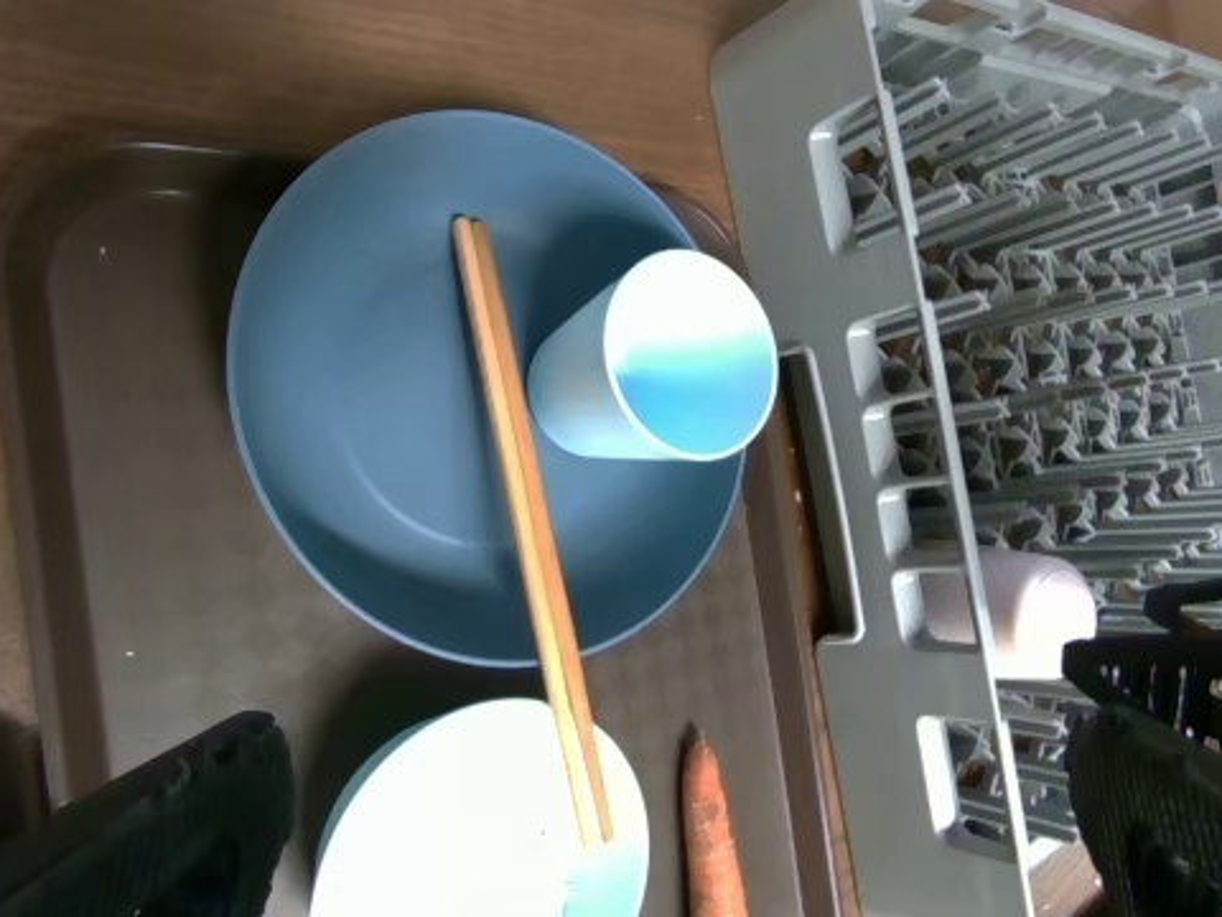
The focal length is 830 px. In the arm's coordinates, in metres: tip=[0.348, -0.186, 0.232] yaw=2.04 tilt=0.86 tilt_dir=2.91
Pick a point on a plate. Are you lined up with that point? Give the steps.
Plate: at (451, 831)
Going straight down, the gripper lands at: (256, 642)
Gap right in the picture ~ 0.069 m
Gap up in the picture ~ -0.069 m
Picture right, in the arm's axes = (cos(yaw), sin(yaw)) = (cos(2.04), sin(2.04)) = (-0.452, 0.892)
Picture up, in the arm's axes = (-sin(yaw), cos(yaw)) = (-0.892, -0.452)
Move = gap right * picture right + gap up * picture up = 0.069 * (-0.452, 0.892) + (-0.069) * (-0.892, -0.452) = (0.030, 0.093) m
Target = tip + move = (0.348, -0.186) + (0.030, 0.093) = (0.378, -0.093) m
Distance to move = sqrt(0.030**2 + 0.093**2) = 0.098 m
Lined up (within 0.02 m)? 0.098 >= 0.02, so no
